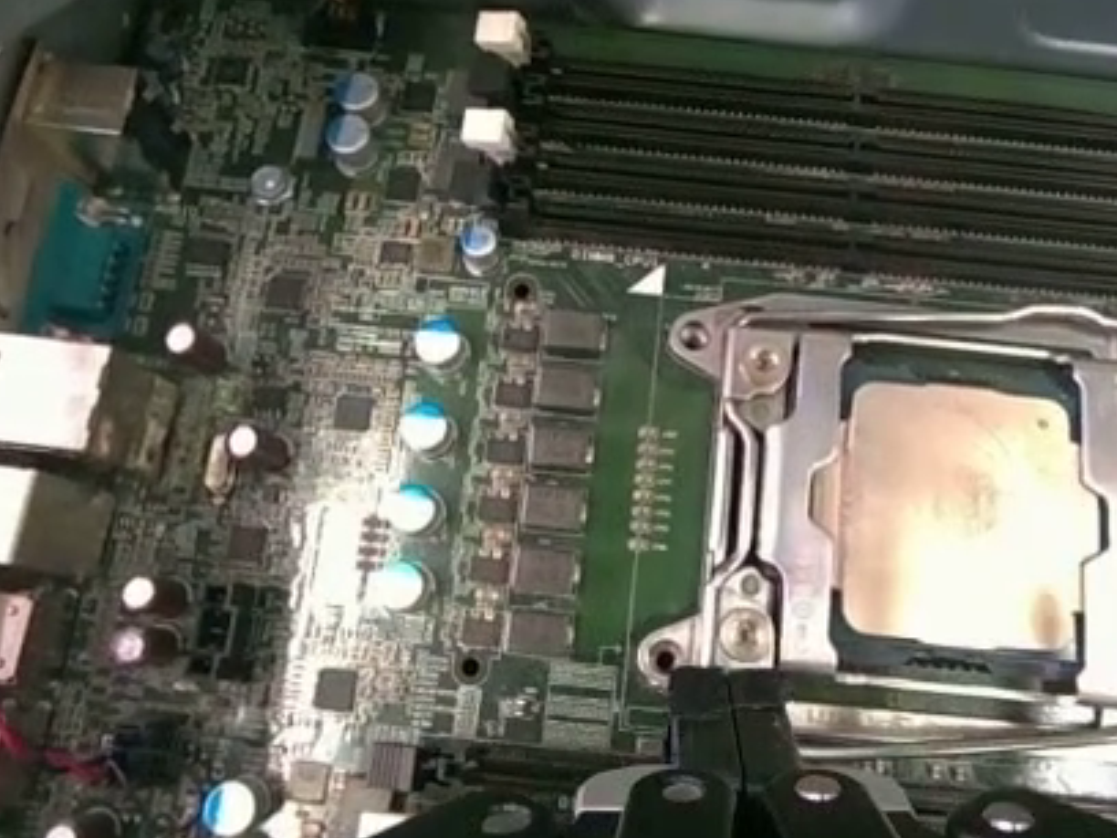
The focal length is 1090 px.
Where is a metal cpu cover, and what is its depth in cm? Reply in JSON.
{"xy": [951, 486], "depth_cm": 18.3}
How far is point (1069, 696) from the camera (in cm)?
17.6
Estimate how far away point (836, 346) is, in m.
0.192
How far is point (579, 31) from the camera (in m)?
0.215
